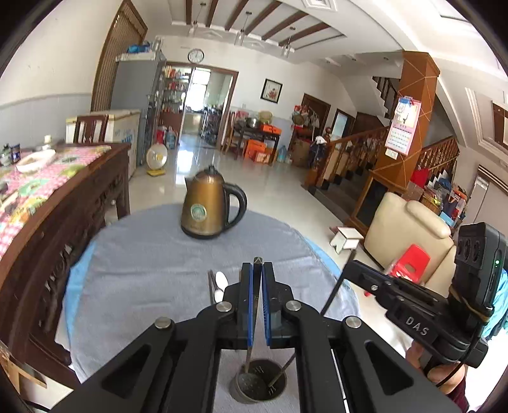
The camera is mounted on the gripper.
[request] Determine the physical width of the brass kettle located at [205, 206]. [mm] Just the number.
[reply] 207
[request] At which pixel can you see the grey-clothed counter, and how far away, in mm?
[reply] [142, 260], 483 millimeters
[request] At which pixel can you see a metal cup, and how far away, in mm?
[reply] [257, 386], 236 millimeters
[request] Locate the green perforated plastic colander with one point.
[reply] not found
